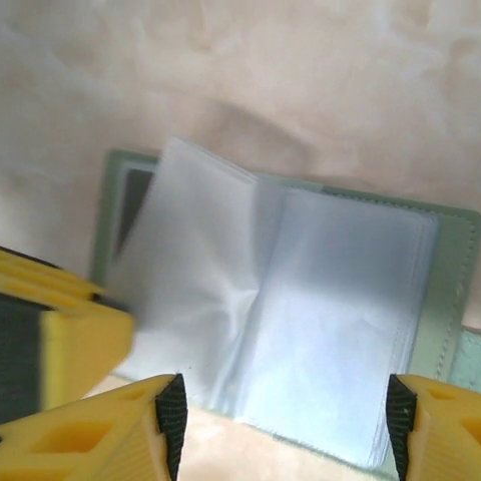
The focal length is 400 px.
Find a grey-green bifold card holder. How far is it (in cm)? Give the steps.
Location: (283, 291)
Edge pixels: (287, 441), (349, 190)
Apparent size = √((349 − 287)² + (441 − 190)²) = 259 px
Physical size ≈ 10.5 cm
Distance from the camera = focal length × physical size / apparent size = 400 × 10.5 / 259 = 16.2 cm
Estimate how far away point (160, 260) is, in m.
0.170
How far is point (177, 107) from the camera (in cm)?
17.1
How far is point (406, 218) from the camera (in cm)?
14.3
